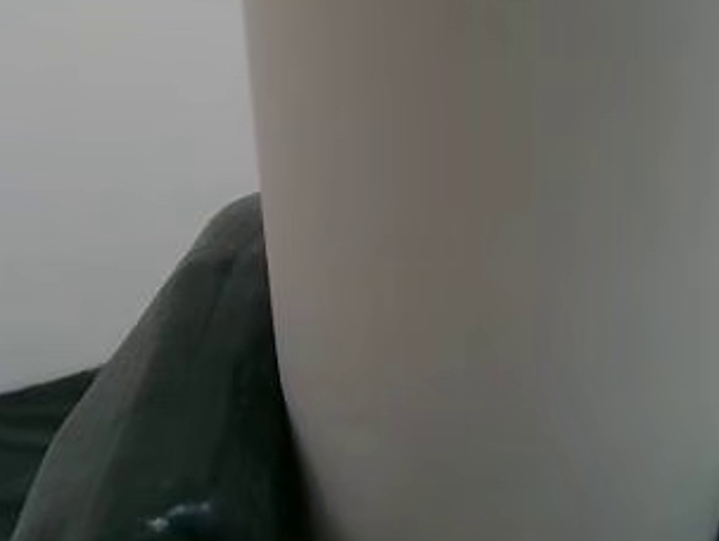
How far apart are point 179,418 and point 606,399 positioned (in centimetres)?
2.5

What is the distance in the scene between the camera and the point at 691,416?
58 millimetres

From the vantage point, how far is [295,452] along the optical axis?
0.214ft

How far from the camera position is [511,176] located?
0.169 feet

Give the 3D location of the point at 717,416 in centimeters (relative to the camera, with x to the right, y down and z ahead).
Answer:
(2.2, 0.9, 5.9)

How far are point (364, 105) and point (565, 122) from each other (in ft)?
0.036

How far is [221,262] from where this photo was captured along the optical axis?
0.072 meters

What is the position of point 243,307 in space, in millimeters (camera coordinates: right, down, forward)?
(-8, 2, 68)

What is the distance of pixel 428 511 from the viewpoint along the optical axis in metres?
0.060

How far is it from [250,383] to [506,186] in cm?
2.2

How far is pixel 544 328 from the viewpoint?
5.4 cm

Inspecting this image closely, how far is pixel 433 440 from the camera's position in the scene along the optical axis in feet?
0.189

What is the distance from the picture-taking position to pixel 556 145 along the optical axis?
51 millimetres

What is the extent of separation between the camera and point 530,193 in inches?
2.04

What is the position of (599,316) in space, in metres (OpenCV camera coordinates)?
(0.013, 0.003, 0.054)
